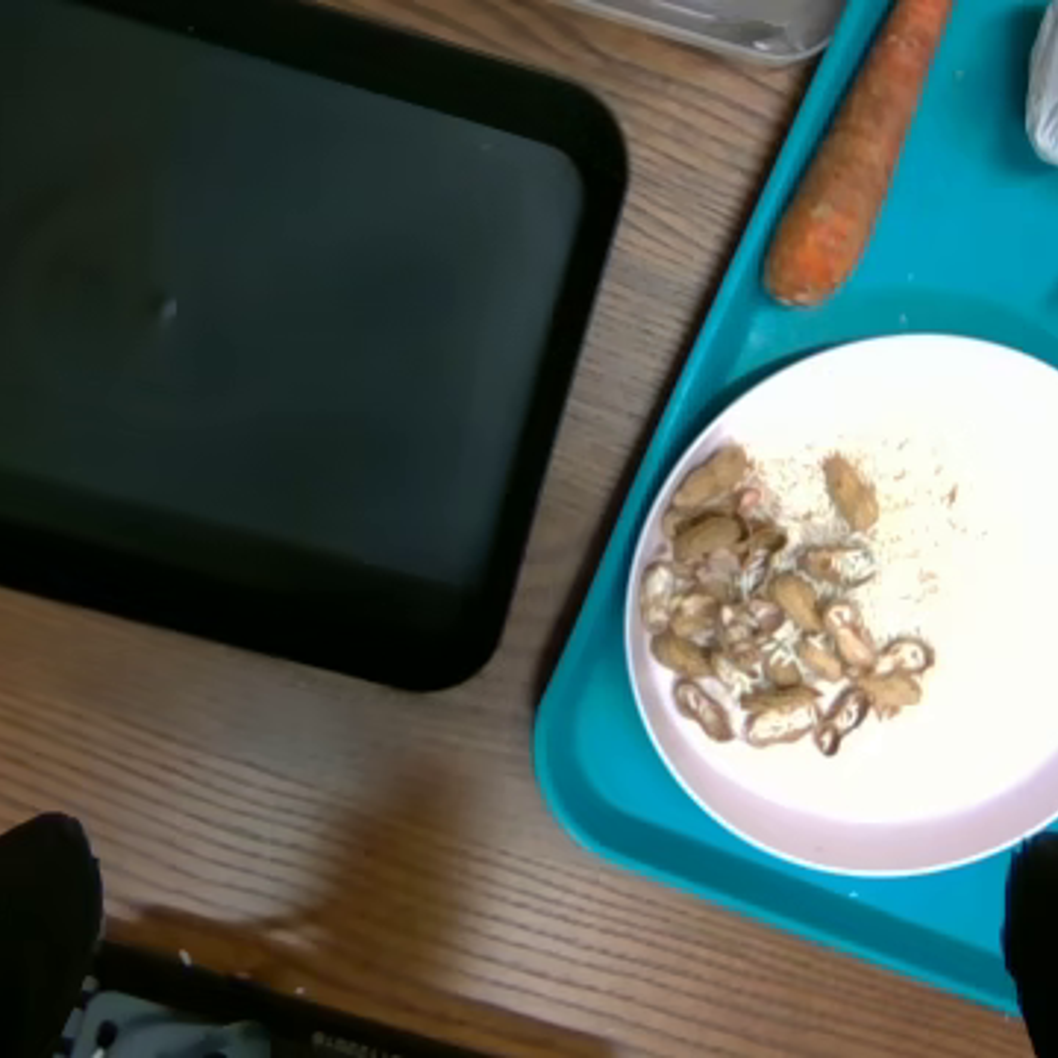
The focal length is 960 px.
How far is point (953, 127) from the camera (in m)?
0.308
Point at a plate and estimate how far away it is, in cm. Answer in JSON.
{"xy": [1018, 542], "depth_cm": 32.7}
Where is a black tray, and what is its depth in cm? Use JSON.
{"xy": [113, 277], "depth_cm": 30.5}
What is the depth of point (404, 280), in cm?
30.8
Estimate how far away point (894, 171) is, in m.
0.310
